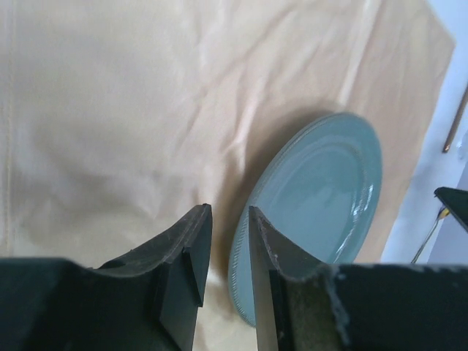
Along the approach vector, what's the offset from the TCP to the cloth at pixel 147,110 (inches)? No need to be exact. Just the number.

2

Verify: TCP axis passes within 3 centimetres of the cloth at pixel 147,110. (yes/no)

No

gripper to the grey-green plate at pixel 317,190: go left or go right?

right

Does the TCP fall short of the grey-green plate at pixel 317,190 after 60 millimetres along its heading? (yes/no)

Yes

